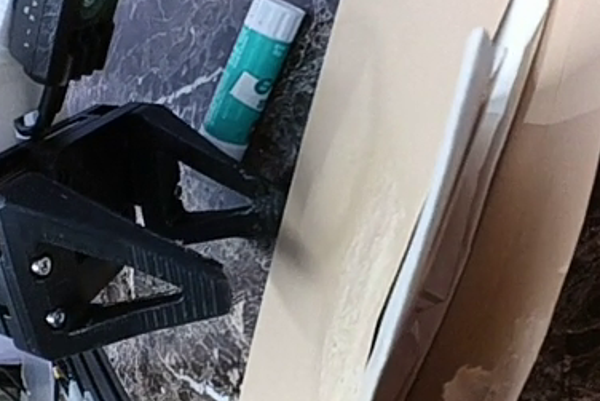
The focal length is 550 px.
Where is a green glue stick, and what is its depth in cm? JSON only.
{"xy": [249, 77], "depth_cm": 23.0}
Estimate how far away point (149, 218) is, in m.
0.23
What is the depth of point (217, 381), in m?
0.25
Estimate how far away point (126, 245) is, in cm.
16.1
